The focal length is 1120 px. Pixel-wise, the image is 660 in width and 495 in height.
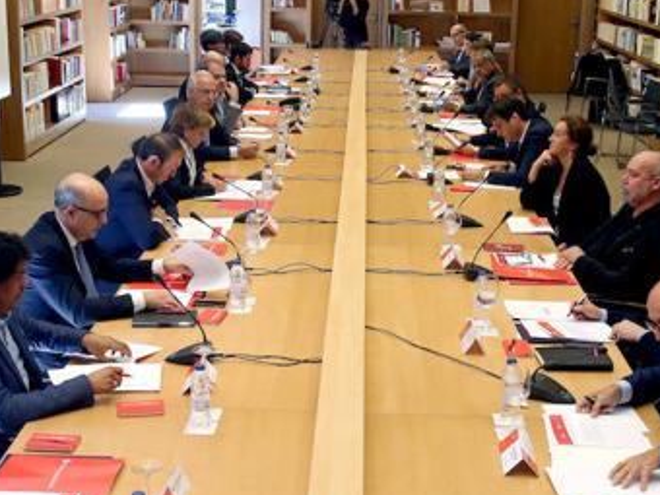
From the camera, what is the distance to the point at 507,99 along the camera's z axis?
7.15 metres

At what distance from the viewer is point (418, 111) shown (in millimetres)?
8940

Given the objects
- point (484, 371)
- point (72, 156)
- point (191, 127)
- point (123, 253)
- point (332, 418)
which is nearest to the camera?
point (332, 418)

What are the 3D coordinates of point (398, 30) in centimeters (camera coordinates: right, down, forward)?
(95, -298, 1538)

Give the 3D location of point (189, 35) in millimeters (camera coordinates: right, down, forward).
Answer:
(-1841, -2769, 14745)

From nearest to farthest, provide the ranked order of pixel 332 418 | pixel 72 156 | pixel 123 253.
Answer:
pixel 332 418
pixel 123 253
pixel 72 156

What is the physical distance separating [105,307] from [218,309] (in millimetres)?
404

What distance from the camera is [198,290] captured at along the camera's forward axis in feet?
14.0

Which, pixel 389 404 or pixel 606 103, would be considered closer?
pixel 389 404

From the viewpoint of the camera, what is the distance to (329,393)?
10.1ft

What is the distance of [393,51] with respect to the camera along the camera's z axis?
13755mm

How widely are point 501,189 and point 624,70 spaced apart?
719 centimetres

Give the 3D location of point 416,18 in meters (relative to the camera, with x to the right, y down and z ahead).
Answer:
(1.20, -3.17, 15.54)

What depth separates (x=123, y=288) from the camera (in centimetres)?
435

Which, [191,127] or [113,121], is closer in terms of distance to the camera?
[191,127]

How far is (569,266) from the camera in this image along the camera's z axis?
4.74 m

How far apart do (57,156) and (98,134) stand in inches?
46.0

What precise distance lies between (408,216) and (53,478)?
317 centimetres

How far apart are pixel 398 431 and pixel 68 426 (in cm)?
91

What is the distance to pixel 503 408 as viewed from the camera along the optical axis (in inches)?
128

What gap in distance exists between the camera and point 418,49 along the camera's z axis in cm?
1475

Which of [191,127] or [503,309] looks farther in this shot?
[191,127]

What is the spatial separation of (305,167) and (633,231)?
2.48m
